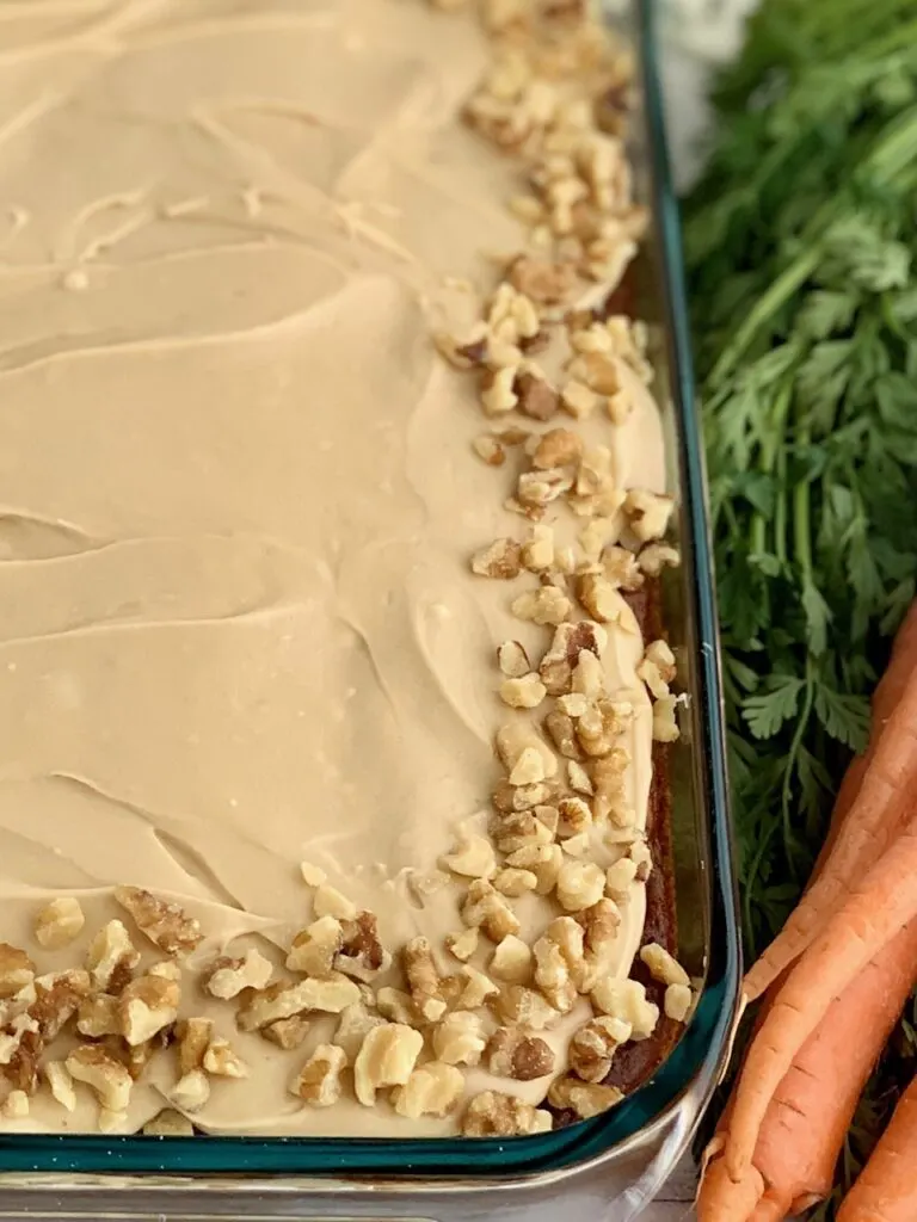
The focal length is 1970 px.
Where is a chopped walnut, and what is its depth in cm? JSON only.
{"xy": [296, 1001], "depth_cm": 33.2}
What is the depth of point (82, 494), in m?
0.382
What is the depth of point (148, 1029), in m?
0.326
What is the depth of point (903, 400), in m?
0.437
